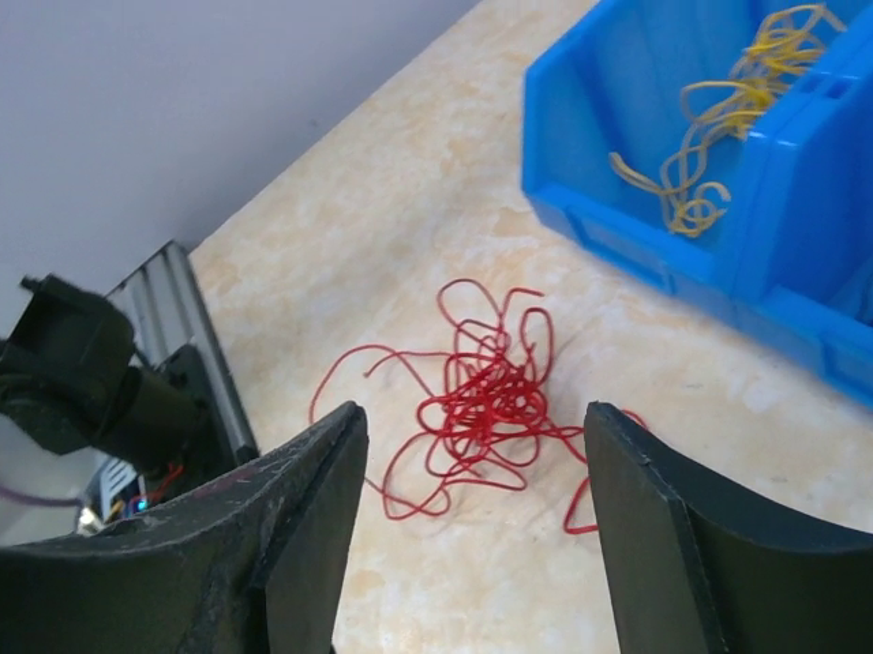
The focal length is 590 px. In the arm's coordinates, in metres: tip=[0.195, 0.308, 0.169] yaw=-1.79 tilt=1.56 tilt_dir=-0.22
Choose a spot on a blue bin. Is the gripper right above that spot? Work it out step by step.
Blue bin: pixel (648, 47)
Where the gripper would land: (634, 583)
Gap right in the image: about 0.075 m
Gap up in the image: about 0.272 m
Image right, in the arm's axes = (cos(yaw), sin(yaw)) = (cos(-1.79), sin(-1.79)) = (-0.217, -0.976)
Image up, in the arm's axes = (-sin(yaw), cos(yaw)) = (0.976, -0.217)
Move = gap right * image right + gap up * image up = 0.075 * (-0.217, -0.976) + 0.272 * (0.976, -0.217) = (0.249, -0.132) m
Target = tip + move = (0.195, 0.308) + (0.249, -0.132) = (0.444, 0.176) m
Length of the move = sqrt(0.249^2 + (-0.132)^2) = 0.282 m
Lined up (within 0.02 m)? 0.282 >= 0.02, so no
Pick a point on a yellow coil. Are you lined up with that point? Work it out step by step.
Yellow coil: pixel (785, 48)
Where the gripper would land: (634, 583)
Gap right in the image: about 0.141 m
Gap up in the image: about 0.245 m
Image right, in the arm's axes = (cos(yaw), sin(yaw)) = (cos(-1.79), sin(-1.79)) = (-0.217, -0.976)
Image up, in the arm's axes = (-sin(yaw), cos(yaw)) = (0.976, -0.217)
Move = gap right * image right + gap up * image up = 0.141 * (-0.217, -0.976) + 0.245 * (0.976, -0.217) = (0.209, -0.191) m
Target = tip + move = (0.195, 0.308) + (0.209, -0.191) = (0.404, 0.117) m
Length of the move = sqrt(0.209^2 + (-0.191)^2) = 0.283 m
Lined up (within 0.02 m)? 0.283 >= 0.02, so no
